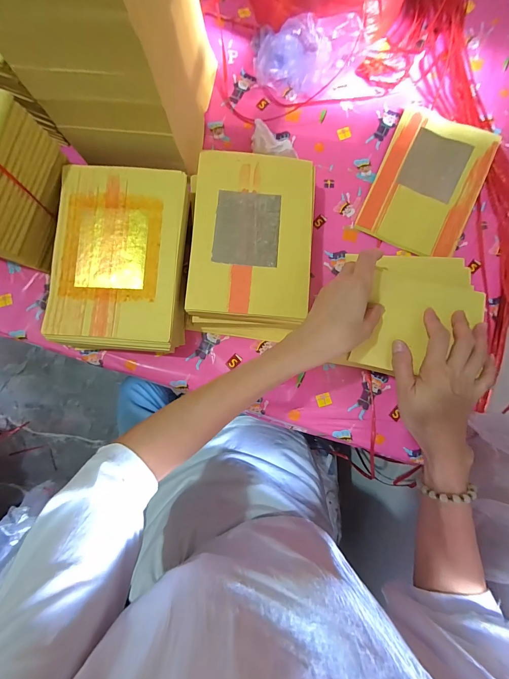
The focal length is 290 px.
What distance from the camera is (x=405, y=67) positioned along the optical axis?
19.64 inches

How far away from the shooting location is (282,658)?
0.186m

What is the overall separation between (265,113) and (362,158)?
177 mm

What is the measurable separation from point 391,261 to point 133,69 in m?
0.373

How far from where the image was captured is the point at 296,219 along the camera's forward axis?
1.312ft

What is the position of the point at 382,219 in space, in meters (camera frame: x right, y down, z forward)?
(0.201, -0.189, 0.461)

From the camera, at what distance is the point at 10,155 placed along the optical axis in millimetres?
342

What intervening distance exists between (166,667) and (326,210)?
0.526 meters

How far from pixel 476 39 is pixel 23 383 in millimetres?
1597

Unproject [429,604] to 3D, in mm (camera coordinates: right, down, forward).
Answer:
(185, 280, 310)

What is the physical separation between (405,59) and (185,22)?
0.371 m

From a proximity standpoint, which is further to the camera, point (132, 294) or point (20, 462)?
point (20, 462)

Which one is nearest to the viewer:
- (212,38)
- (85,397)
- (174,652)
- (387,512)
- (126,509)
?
(174,652)

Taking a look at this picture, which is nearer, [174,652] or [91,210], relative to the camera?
[174,652]

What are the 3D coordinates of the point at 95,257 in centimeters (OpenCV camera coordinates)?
(-20.8, -10.8, 38.4)

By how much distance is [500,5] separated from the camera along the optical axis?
20.19 inches

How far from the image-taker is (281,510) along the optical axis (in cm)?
42.7

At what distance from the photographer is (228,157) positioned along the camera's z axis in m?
0.412

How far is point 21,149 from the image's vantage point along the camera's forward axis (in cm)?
34.9

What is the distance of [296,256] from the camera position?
393mm

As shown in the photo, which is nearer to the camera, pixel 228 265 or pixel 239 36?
pixel 228 265

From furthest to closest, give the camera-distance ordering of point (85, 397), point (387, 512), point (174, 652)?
point (85, 397)
point (387, 512)
point (174, 652)

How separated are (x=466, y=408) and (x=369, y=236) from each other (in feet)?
0.915
